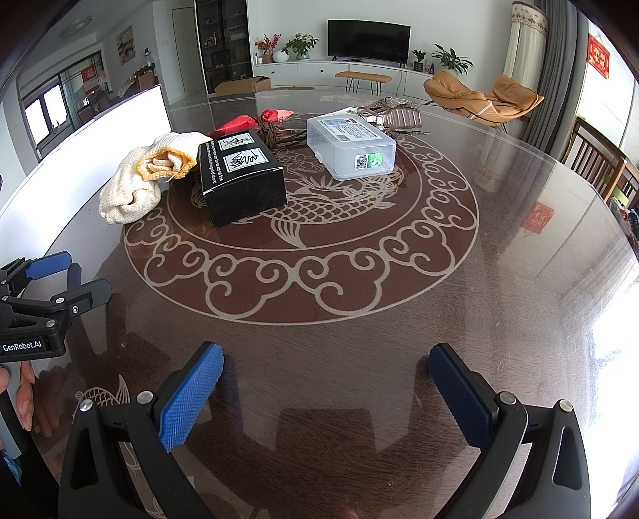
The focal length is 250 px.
Question: How far back from the lens is the point at (215, 228)? A rough figure will do. Say it as you would aloud.
Answer: Seventeen centimetres.

Question: Give me the depth of the point at (525, 236). A rough figure will do. Say it as you would aloud.
Answer: Seventeen centimetres.

Question: Need depth of the point at (514, 296) from the camera. A rough figure will do. Say it as you would aloud.
Answer: Thirteen centimetres.

Question: So how far away from us is the point at (495, 100) in this picture? A rough figure will do. Say it as you would aloud.
Answer: One hundred twenty centimetres.

Question: How far does the point at (513, 260) lie from the point of view of this shot? A rough figure will do. Say it as you would aloud.
Answer: Fifteen centimetres.

Question: What's the as-the-crow-flies distance from the point at (525, 236) to the point at (355, 211)? A rough figure will do. Say it as you would aloud.
Answer: Sixteen centimetres.

Question: what is distance between the point at (513, 260) and the point at (495, 100)
A rough figure will do. Say it as you would aloud.
Answer: Two hundred eight centimetres.

Question: What distance is the point at (355, 211) from the camera at? A rough figure will do. Say it as you would aloud.
Answer: Eighteen centimetres.

